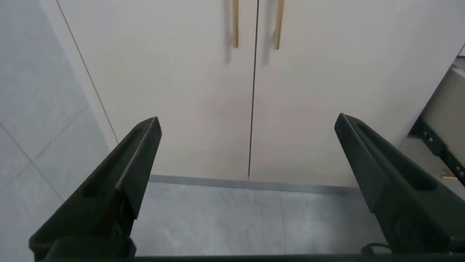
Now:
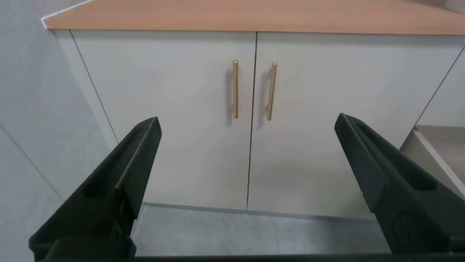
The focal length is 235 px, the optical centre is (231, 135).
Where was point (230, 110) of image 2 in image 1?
[229, 41]
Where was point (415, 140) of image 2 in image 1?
[455, 78]
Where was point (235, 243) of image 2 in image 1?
[234, 219]
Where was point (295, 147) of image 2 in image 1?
[306, 92]
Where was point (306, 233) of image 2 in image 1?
[316, 208]
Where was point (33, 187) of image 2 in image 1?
out of view
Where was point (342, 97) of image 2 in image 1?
[366, 17]
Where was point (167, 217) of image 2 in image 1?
[158, 192]
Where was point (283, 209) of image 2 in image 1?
[290, 179]
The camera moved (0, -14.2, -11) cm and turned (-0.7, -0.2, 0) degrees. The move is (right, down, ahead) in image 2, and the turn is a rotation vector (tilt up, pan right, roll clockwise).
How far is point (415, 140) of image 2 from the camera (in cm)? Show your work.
Same point in image 1: (455, 78)
Lens distortion: too large to triangulate
Depth: about 58.0 cm
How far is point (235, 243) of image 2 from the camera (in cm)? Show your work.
Same point in image 1: (234, 219)
Lens distortion: small
Without the rotation = (234, 219) rotated by (0.7, 0.2, 0) degrees = (235, 216)
Disparity in y = 216 - 243 = -27 px
Pixels from centre = 216 - 135 = 81 px
Depth = (focal length * move down - pixels from centre * move ahead) / disparity = (235 * (-14.2) - 81 * (-11)) / (-27) = (-3337 - (-891)) / (-27) = -2446 / (-27) = 90.6 cm
